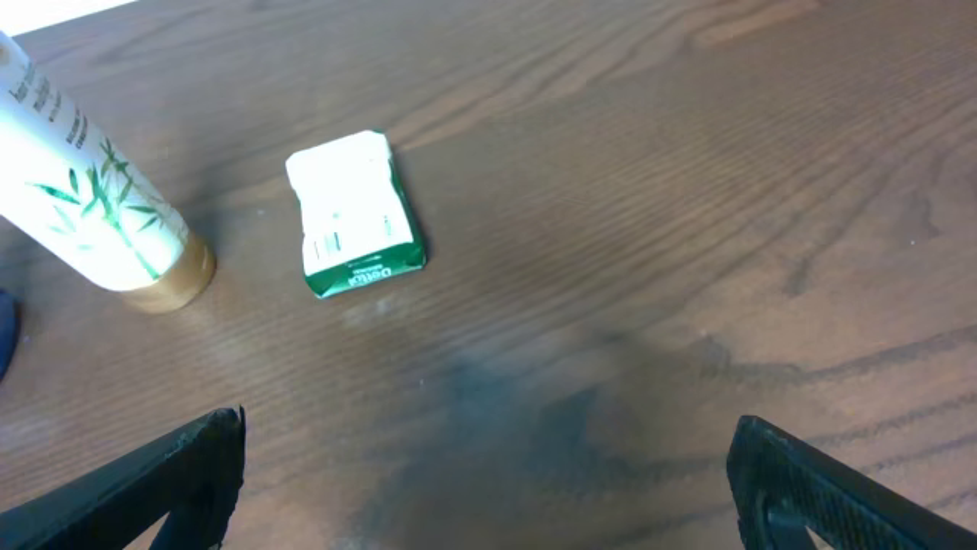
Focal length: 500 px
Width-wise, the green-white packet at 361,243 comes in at 0.053 m.
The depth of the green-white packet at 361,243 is 0.234 m.
